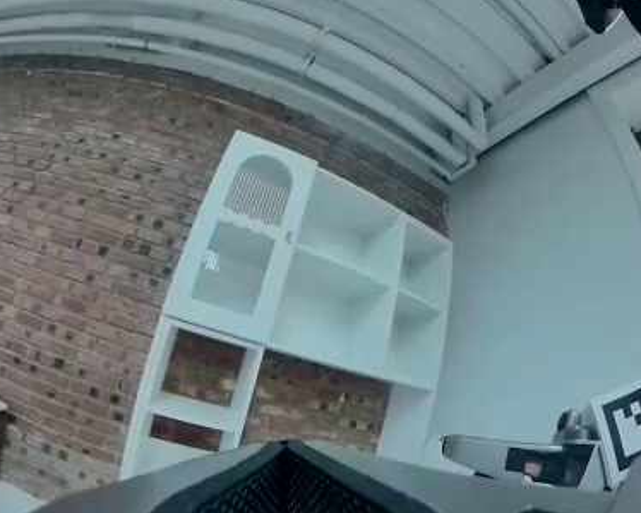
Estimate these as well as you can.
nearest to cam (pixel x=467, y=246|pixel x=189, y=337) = pixel x=189, y=337
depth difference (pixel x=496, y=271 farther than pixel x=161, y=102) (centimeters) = 19.5
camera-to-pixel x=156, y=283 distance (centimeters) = 86.9
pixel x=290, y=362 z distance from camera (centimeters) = 99.1
